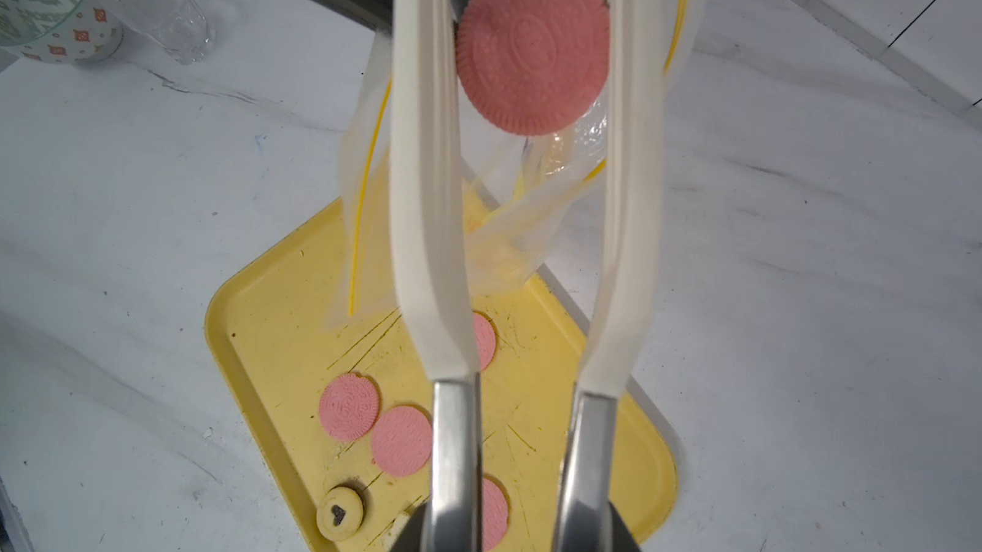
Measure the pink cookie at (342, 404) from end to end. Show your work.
Physical size ≈ 4.2 cm
Edges: (322, 394), (374, 420)
Size in the image = √((374 - 322)² + (420 - 394)²) = 58 px
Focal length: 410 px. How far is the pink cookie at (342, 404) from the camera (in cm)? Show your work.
Distance from the camera = focal length · physical size / size in the image = 410 · 4.2 / 58 = 29.7 cm
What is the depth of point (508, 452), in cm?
27.9
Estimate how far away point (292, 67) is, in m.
0.37
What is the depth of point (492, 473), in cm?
27.7
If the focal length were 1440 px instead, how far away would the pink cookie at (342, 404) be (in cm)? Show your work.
Distance from the camera = focal length · physical size / size in the image = 1440 · 4.2 / 58 = 104.3 cm
